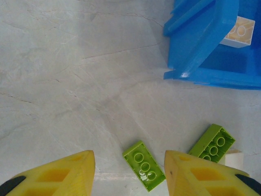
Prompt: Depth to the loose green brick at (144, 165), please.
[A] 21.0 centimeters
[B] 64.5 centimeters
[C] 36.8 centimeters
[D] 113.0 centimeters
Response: A

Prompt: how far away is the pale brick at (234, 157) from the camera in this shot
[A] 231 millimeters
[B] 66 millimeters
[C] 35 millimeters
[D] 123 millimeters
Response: A

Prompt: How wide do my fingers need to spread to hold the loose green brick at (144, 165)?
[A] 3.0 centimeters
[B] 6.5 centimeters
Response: A

